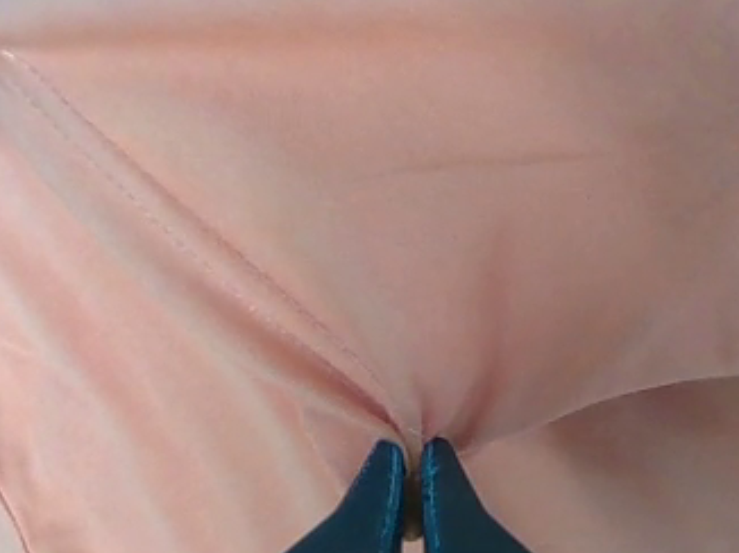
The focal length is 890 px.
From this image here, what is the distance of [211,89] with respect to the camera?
17.3 centimetres

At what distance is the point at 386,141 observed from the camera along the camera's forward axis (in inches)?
6.45

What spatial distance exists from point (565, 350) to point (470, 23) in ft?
0.20

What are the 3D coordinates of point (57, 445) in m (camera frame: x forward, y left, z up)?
(0.243, 0.084, -0.046)

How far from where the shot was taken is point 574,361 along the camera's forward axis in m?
0.15

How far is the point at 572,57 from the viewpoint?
155mm

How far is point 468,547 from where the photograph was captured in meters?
0.10

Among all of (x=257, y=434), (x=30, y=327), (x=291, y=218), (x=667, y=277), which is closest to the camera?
(x=667, y=277)

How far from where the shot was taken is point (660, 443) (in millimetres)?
159

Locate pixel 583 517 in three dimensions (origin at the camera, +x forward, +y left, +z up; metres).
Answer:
(0.179, -0.044, -0.050)

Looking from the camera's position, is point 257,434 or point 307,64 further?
point 257,434

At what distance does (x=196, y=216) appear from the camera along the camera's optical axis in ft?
0.59

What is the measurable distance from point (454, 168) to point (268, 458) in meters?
0.09

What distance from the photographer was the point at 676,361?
15.2 cm

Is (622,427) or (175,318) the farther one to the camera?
(175,318)

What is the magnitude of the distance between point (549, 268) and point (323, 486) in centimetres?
8.5

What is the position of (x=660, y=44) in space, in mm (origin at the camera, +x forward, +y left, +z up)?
(150, -49, 39)

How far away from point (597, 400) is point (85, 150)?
0.11 m

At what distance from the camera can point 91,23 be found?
174mm

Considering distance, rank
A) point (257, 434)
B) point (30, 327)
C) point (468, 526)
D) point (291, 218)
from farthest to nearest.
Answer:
point (30, 327) > point (257, 434) > point (291, 218) > point (468, 526)

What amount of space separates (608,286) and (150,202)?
0.301 feet

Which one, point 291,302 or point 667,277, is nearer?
point 667,277
